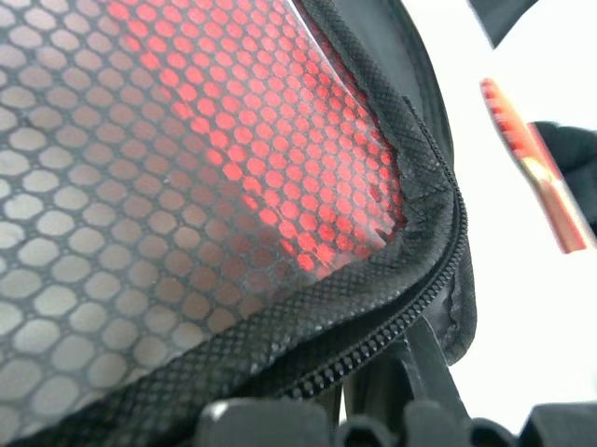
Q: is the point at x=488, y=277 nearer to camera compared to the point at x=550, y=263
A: yes
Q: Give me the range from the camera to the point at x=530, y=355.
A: about 0.233 m
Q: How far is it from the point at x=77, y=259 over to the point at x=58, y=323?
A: about 0.021 m
